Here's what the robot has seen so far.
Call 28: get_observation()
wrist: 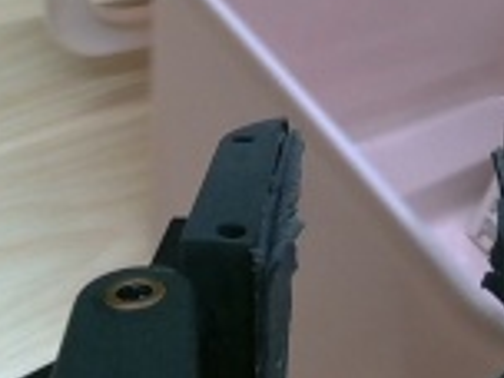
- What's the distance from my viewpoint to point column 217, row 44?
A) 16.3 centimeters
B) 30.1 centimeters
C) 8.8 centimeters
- A
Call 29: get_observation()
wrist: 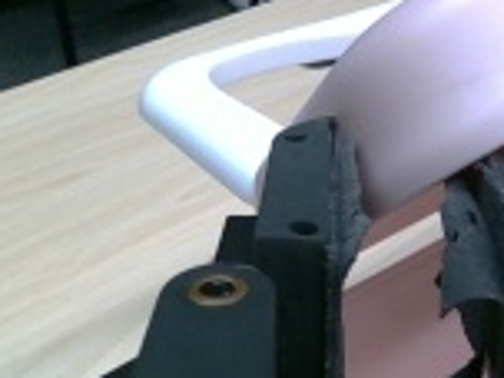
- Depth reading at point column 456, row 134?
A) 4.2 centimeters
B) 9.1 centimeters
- B
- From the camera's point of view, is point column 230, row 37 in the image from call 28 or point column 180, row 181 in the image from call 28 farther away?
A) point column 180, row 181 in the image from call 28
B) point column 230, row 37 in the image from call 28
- A
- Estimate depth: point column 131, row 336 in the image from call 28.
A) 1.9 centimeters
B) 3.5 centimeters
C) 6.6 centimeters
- C
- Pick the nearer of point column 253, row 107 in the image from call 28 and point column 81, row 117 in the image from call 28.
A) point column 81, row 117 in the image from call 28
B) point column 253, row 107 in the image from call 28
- B
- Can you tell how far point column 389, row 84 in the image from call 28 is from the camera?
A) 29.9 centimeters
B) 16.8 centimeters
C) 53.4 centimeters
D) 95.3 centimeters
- A
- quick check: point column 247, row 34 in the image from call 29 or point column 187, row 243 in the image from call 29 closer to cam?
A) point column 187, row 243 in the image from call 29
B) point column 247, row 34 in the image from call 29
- A
